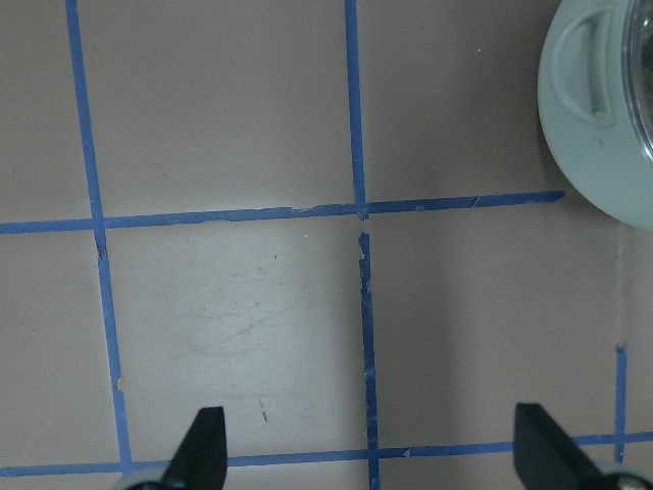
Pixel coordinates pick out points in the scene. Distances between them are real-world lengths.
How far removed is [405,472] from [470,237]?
0.780 ft

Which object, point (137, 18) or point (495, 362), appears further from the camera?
point (495, 362)

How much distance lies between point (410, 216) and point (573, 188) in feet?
0.489

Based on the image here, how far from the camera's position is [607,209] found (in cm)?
37.1

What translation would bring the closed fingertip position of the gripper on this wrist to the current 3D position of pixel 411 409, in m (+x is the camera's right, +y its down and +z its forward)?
(0.066, 0.101, 0.293)

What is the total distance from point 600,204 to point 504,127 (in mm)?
104

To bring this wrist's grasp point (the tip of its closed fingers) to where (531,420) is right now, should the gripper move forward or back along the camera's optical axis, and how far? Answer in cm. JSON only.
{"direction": "back", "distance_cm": 2.7}

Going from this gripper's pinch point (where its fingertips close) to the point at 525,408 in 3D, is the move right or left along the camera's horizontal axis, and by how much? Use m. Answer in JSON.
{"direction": "right", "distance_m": 0.046}

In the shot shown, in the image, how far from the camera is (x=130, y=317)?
0.440 metres

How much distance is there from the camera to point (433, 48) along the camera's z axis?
0.410m

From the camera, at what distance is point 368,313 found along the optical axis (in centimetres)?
44.1

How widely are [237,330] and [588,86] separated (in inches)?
13.82

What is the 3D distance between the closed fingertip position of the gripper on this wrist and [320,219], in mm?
281

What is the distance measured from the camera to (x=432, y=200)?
1.402ft

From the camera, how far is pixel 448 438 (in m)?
0.457

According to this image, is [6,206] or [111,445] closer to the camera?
[6,206]

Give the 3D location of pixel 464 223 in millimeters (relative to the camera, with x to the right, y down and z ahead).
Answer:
(122, -19, 430)

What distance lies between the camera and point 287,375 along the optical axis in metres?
0.448

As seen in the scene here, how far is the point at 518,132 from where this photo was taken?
0.420 metres

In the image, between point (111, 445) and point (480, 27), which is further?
point (111, 445)

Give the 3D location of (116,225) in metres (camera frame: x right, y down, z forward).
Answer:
(-0.195, -0.017, 0.429)

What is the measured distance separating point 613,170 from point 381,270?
200 mm

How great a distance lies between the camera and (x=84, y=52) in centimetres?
40.9

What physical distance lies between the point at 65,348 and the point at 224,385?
153 mm

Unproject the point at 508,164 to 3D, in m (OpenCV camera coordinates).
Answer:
(0.159, -0.071, 0.423)
